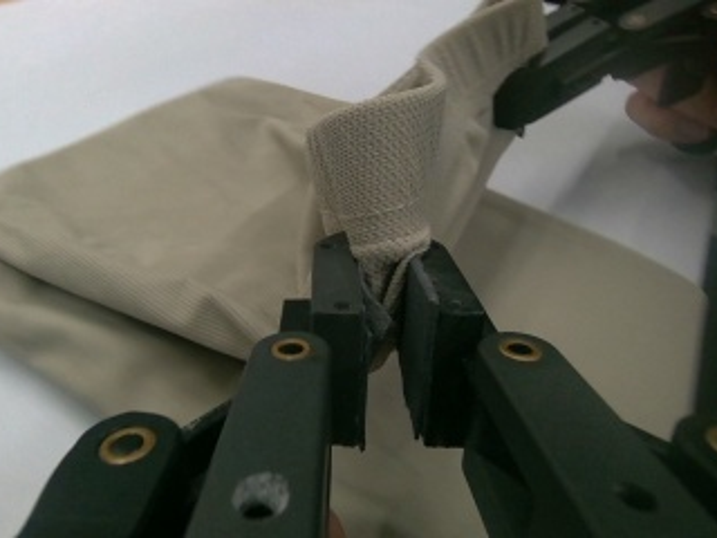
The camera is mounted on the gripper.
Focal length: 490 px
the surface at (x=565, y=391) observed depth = 7 cm.
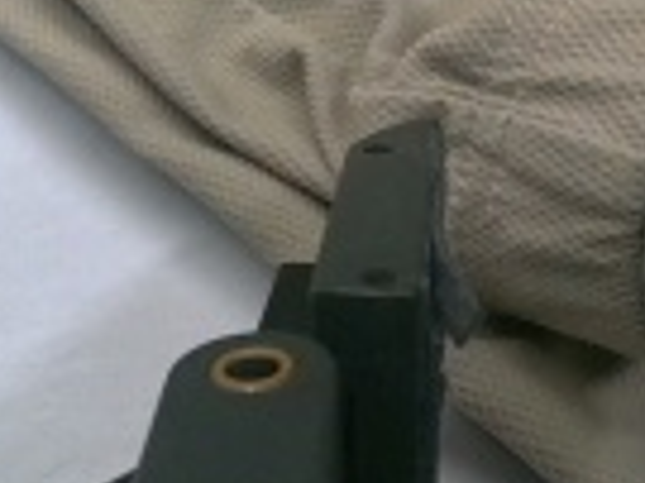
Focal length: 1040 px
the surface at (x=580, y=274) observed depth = 10 cm.
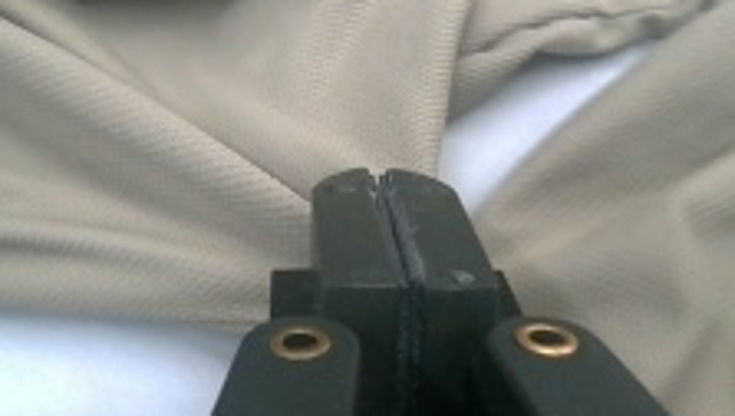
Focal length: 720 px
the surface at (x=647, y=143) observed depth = 14 cm.
